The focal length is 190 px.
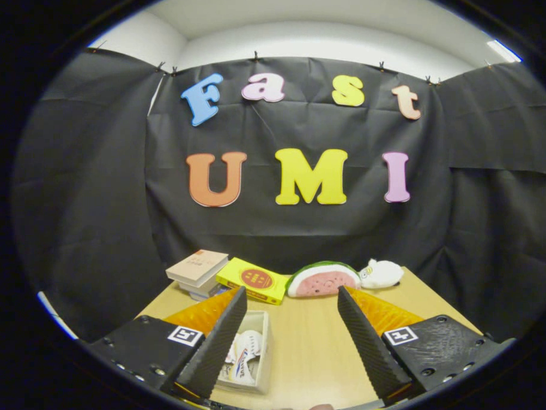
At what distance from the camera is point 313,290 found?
0.643m

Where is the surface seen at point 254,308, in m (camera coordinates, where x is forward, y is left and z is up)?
(0.606, 0.082, -0.429)

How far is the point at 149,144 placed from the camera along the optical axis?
914 mm

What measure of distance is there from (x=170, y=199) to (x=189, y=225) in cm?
19.5

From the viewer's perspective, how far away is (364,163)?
34.60 inches

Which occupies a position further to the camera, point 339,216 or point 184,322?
point 339,216

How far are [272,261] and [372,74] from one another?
1.410m

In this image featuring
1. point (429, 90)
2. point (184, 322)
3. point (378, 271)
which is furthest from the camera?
point (429, 90)

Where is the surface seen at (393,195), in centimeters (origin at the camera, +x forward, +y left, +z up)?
(87.5, -63.2, 5.6)

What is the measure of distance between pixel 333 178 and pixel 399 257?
2.178 ft

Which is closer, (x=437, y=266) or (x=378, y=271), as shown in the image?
(x=378, y=271)

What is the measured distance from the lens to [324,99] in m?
0.856

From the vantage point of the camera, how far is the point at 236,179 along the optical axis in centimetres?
94.8

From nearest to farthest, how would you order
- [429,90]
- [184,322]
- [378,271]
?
[184,322] → [378,271] → [429,90]

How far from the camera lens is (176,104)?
0.912m

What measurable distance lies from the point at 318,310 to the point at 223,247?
23.60 inches

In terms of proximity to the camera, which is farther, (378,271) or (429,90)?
(429,90)

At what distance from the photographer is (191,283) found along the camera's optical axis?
60.0cm

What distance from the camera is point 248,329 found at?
15.34 inches

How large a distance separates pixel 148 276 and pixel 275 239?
2.621ft

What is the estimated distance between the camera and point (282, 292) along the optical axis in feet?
2.115

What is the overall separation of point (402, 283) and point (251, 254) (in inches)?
29.54

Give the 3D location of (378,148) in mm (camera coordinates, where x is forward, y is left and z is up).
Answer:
(860, -543, 341)
